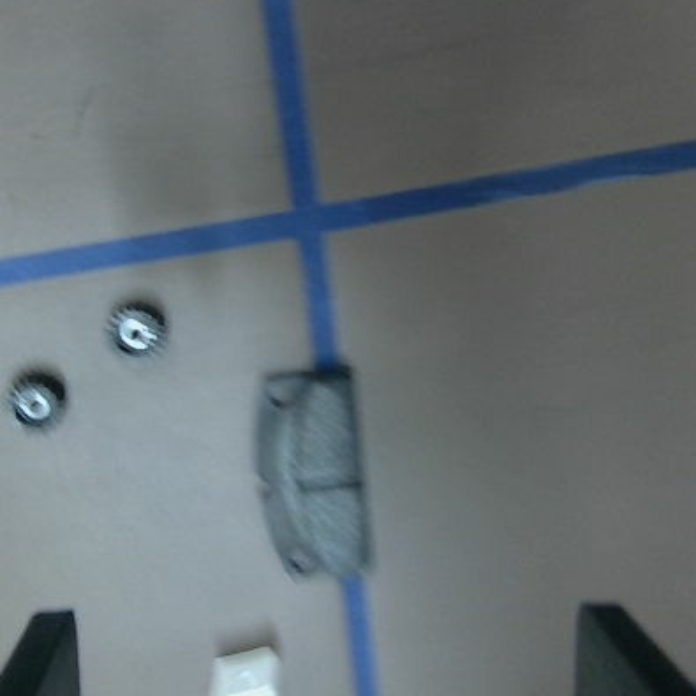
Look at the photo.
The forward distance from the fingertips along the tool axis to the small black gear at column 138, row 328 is 14.4 cm.
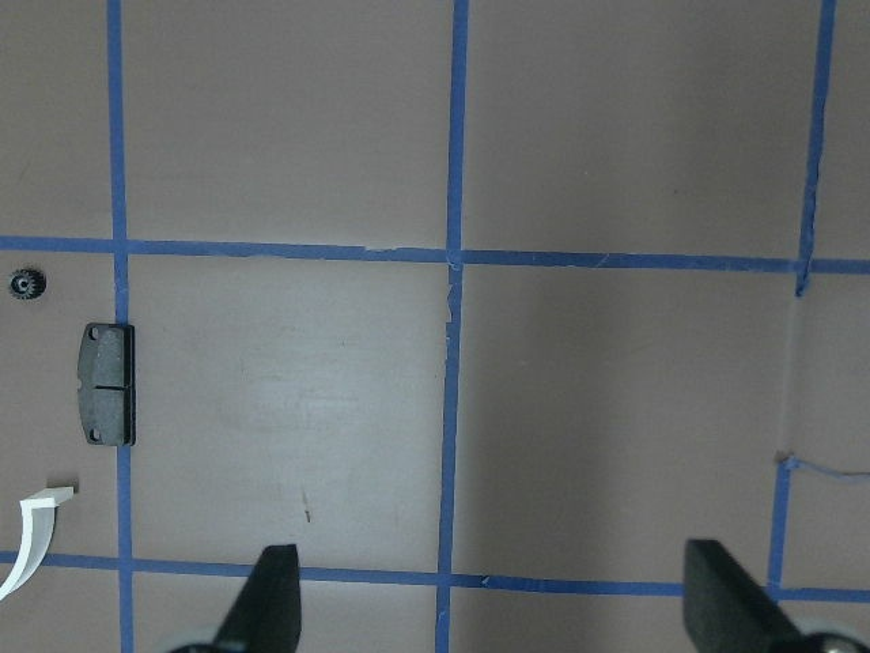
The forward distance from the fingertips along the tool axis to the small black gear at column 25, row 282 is 29.9 cm.
